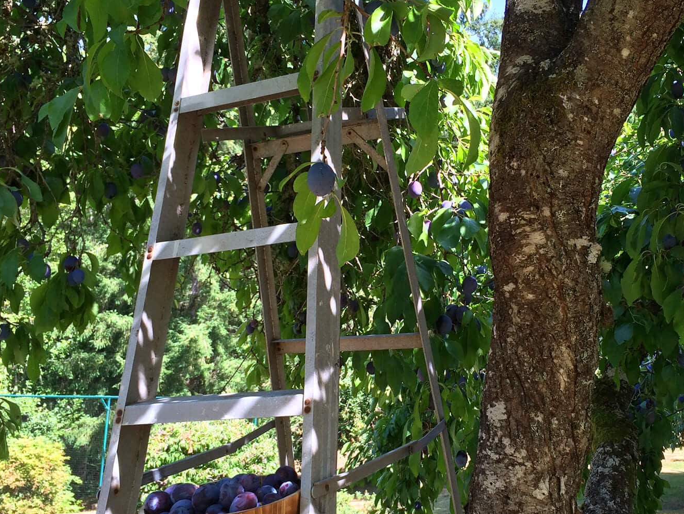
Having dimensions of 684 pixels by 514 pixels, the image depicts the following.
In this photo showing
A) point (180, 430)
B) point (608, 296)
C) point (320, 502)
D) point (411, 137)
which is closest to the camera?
point (320, 502)

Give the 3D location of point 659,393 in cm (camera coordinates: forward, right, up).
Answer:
(330, 128, -55)

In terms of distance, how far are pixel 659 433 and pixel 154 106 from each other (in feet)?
8.75

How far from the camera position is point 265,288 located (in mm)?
2503

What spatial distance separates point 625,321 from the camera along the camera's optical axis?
285 cm

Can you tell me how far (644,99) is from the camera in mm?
2689

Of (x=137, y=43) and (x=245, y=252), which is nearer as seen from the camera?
(x=137, y=43)

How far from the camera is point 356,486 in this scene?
45.4ft

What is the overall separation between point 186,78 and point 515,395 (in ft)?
3.56

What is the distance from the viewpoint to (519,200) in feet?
5.48

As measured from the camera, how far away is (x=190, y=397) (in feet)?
5.99

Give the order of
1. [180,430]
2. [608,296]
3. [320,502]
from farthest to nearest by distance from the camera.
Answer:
1. [180,430]
2. [608,296]
3. [320,502]

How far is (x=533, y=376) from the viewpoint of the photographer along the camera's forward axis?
1.63 meters

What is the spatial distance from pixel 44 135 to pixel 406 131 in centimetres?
136

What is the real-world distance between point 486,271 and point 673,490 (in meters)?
18.7

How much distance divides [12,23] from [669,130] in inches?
97.6

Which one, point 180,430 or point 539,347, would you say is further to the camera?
point 180,430

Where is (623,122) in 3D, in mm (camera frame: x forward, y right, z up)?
(1720, 582, 278)

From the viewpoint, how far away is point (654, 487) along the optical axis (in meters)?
4.00

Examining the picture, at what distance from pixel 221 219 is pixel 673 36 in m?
2.30

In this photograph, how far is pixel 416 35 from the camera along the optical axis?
1.47 meters

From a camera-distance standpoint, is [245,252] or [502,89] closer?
[502,89]

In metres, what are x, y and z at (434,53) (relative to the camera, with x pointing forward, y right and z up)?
(1.36, 0.15, 0.33)
